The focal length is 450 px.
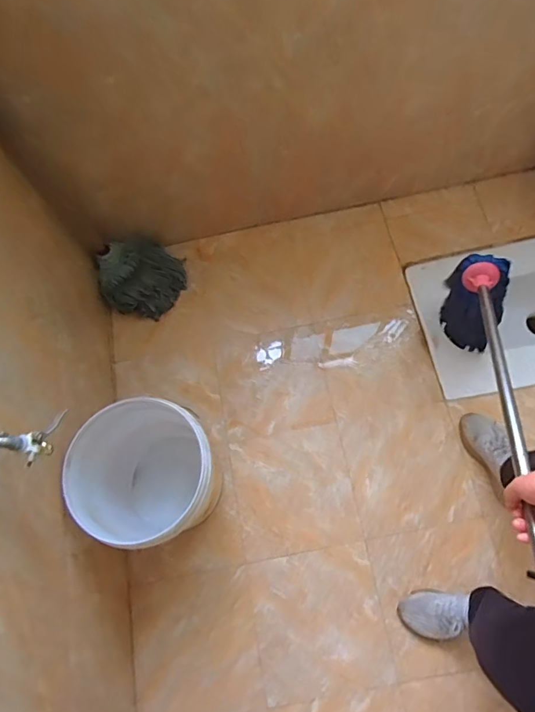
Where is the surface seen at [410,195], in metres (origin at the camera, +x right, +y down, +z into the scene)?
(0.447, -0.502, 1.406)

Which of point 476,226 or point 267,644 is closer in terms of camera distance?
point 267,644

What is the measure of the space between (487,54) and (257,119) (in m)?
0.56

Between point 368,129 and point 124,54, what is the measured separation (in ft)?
2.11

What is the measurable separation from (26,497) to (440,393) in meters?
1.00

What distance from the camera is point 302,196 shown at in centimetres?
135.3

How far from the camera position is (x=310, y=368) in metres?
1.28

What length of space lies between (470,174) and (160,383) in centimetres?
111.4

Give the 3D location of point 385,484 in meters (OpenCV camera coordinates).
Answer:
(0.298, 0.322, 1.147)

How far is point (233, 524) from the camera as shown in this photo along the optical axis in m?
1.13

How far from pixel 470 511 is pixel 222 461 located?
62.6 cm

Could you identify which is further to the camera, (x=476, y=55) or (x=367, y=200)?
(x=367, y=200)

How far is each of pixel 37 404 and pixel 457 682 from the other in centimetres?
105.4

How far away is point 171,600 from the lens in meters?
1.08

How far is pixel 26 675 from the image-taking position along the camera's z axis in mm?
692

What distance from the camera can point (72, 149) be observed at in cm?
103.0

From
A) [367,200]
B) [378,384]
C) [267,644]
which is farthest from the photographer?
[367,200]

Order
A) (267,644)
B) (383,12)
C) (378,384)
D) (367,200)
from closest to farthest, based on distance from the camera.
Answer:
1. (383,12)
2. (267,644)
3. (378,384)
4. (367,200)

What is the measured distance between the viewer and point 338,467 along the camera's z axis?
1.16 meters

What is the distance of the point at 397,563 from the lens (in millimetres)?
1083

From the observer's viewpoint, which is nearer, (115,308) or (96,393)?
(96,393)

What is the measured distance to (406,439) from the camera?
1176 millimetres

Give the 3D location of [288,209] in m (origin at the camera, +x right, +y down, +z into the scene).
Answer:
(0.064, -0.452, 1.389)
